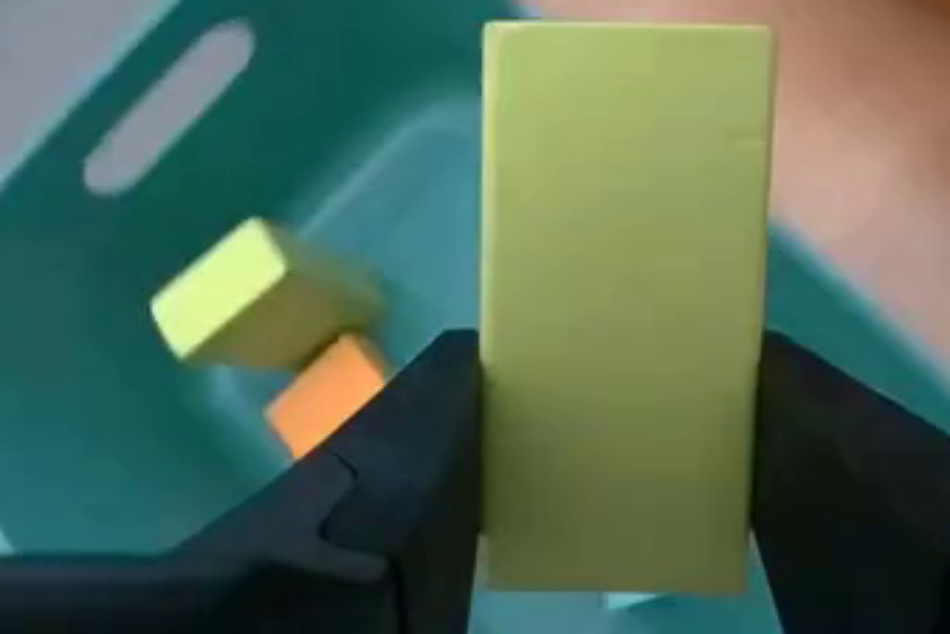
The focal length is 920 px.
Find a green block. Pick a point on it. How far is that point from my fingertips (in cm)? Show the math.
Where the fingertips would meet: pixel (610, 388), depth ≈ 11.0 cm
Green block: pixel (627, 108), depth ≈ 9.5 cm
Ahead = object depth - fingertip depth = 9.5 - 11.0 = -1.5 cm
Right of the fingertips ≈ 0.0 cm
Down from the fingertips ≈ -3.2 cm
Total distance = √(ahead² + right² + down²) = √((-1.5)² + 0.0² + (-3.2)²) = 3.5 cm
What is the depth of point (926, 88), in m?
0.225
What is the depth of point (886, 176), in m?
0.223
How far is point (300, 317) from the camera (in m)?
0.204
